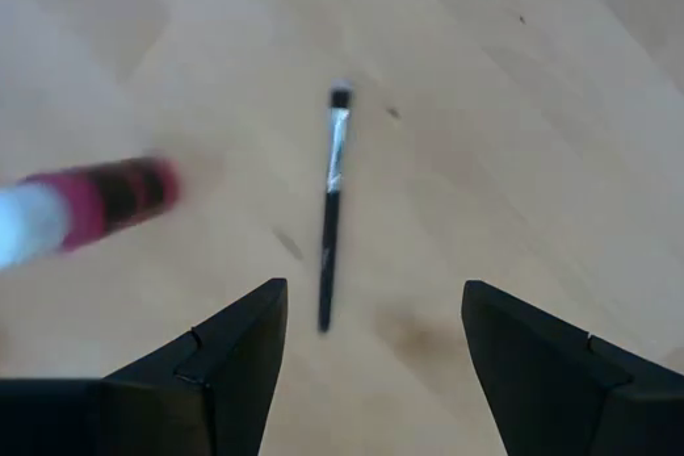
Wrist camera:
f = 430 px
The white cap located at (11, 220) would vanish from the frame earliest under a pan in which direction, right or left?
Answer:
right
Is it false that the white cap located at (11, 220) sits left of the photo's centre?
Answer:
no
